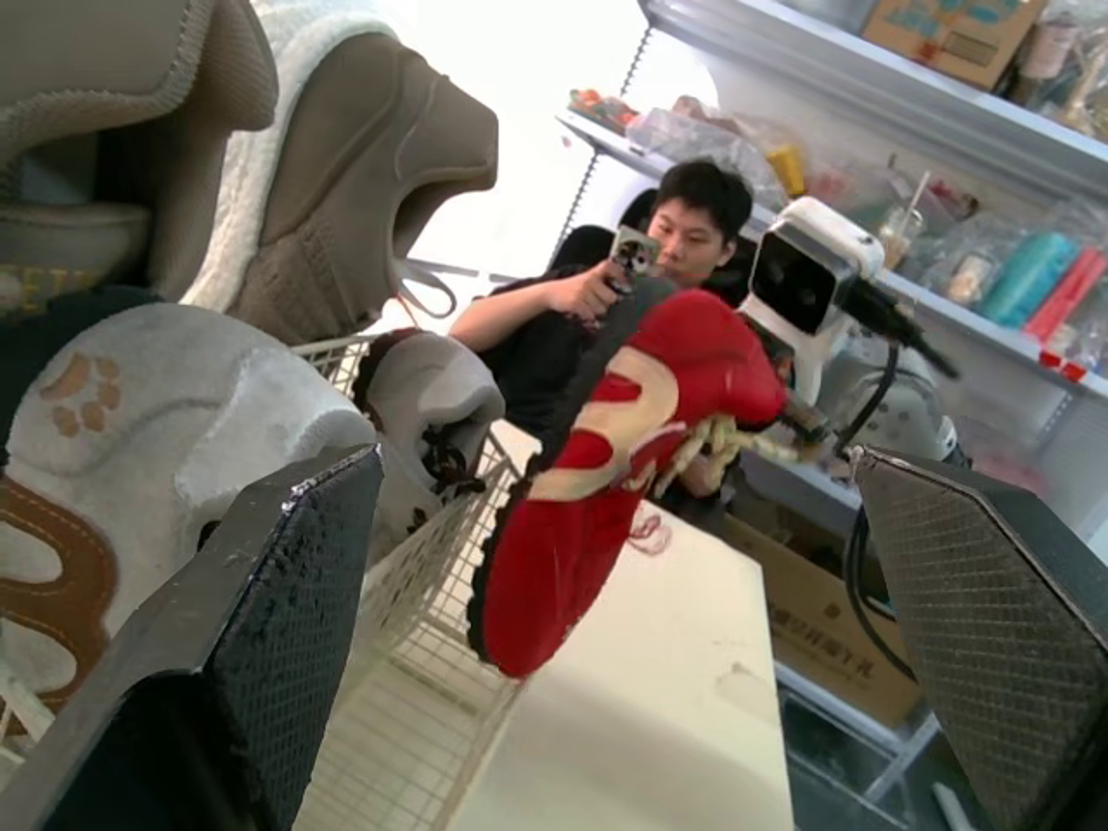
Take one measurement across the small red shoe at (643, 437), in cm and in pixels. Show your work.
True span ~ 15.6 cm
Opposite edges: (469, 623), (747, 328)
Span in pixels = sqrt((747 - 469)**2 + (623 - 328)**2) = 405 px
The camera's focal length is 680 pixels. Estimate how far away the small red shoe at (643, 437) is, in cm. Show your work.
Distance from the camera = focal length * true span / span in pixels = 680 * 15.6 / 405 = 26.2 cm
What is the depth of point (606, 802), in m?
0.378
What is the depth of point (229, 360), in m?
0.140
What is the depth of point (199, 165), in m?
0.174
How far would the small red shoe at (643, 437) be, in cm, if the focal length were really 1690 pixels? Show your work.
Distance from the camera = focal length * true span / span in pixels = 1690 * 15.6 / 405 = 65.1 cm
